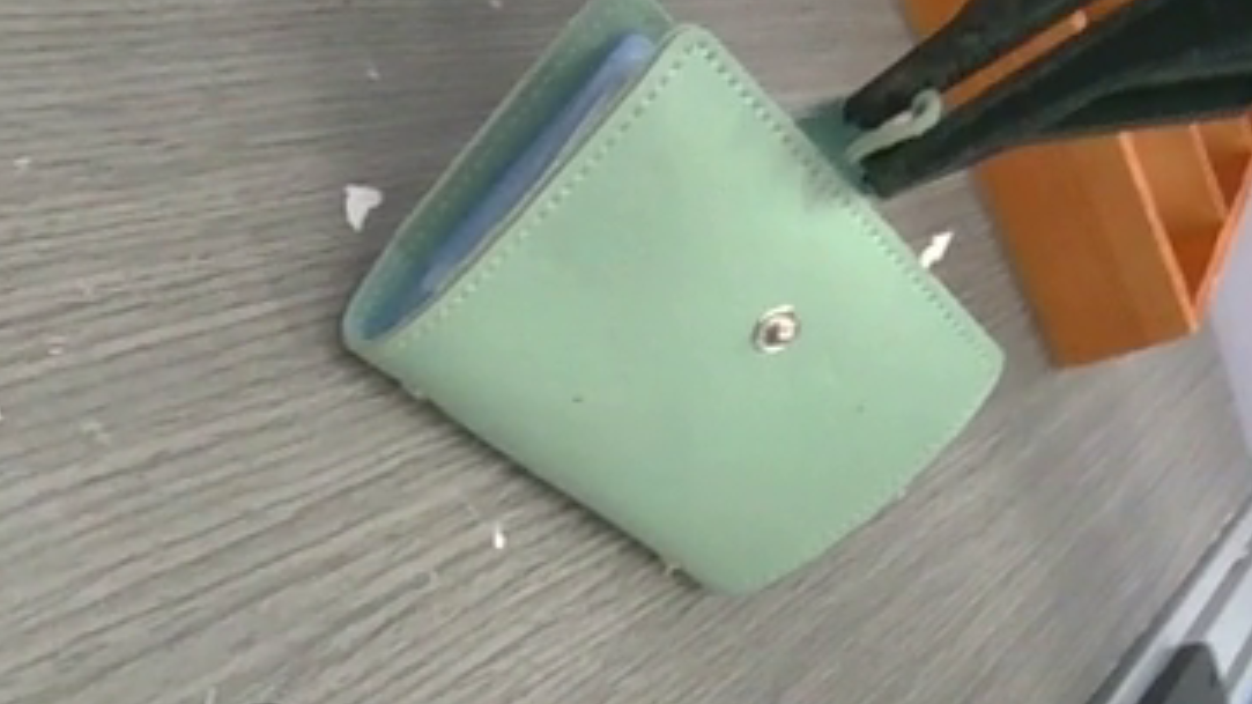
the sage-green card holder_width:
10 centimeters.
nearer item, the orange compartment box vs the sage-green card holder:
The sage-green card holder.
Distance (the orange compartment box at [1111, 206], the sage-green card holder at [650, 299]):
27 centimeters.
